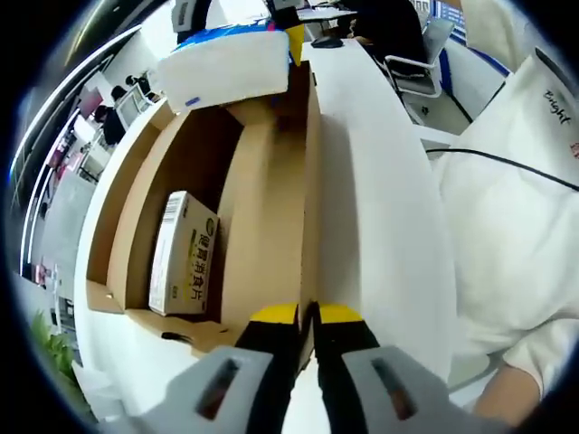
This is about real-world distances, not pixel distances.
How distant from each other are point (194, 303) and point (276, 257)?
0.334 feet

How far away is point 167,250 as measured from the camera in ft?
0.456

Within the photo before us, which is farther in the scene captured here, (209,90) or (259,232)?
(259,232)

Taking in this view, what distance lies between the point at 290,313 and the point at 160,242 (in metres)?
0.142

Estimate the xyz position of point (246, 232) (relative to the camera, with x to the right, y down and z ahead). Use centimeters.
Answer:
(-6.2, 1.4, 20.4)

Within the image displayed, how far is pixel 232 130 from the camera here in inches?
10.61

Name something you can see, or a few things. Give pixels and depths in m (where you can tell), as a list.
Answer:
- black cable (507, 161)
- open brown cardboard shoe box (271, 199): 0.213 m
- white table (380, 181): 0.206 m

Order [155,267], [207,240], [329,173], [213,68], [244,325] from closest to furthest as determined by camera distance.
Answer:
[213,68], [155,267], [244,325], [207,240], [329,173]

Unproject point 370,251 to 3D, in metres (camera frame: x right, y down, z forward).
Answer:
(0.067, 0.031, 0.179)

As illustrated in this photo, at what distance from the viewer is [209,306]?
0.590ft

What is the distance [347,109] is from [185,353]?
42.6cm

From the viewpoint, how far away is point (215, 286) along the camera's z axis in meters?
0.188

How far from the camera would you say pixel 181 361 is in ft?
0.527

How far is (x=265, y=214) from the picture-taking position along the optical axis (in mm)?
207

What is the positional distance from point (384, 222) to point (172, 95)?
0.753ft

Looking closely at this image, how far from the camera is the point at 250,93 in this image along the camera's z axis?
0.374 feet

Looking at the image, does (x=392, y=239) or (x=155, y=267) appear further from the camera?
(x=392, y=239)

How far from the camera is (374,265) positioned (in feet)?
0.567
